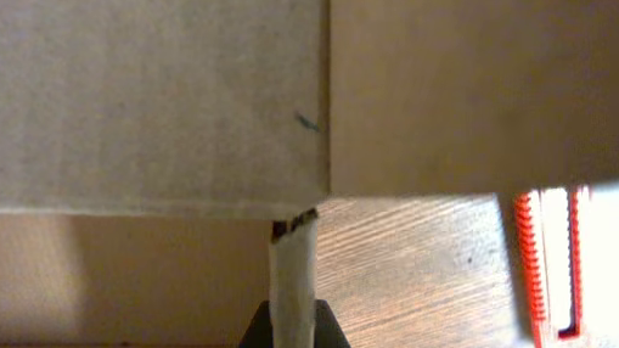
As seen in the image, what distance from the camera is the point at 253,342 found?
0.07 metres

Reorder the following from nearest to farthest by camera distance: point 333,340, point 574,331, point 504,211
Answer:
point 333,340
point 504,211
point 574,331

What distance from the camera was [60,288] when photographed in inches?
6.52

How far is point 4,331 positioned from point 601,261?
0.868 ft

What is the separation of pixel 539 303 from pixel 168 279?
0.524 ft

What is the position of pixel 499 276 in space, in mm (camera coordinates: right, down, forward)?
(81, 44, 168)

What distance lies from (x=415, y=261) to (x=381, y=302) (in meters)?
0.03

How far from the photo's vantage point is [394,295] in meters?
0.17

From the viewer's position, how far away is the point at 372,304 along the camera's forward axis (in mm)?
175

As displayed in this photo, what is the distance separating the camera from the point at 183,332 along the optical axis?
6.97 inches

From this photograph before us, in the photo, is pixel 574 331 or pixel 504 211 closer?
pixel 504 211

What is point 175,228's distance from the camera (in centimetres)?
15.6

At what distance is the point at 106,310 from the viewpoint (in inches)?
6.72

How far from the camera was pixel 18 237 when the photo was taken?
0.15 m

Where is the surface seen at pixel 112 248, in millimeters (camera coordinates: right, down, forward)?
(-81, 31, 159)

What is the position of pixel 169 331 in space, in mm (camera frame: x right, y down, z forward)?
(-64, 72, 176)

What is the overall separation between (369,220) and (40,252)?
5.32 inches

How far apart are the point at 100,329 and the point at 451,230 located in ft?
0.53

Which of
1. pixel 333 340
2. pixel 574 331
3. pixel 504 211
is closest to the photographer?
pixel 333 340

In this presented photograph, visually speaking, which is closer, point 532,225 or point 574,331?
point 532,225

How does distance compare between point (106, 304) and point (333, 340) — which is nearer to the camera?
point (333, 340)

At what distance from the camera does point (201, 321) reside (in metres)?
0.17

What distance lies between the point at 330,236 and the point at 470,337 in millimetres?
88
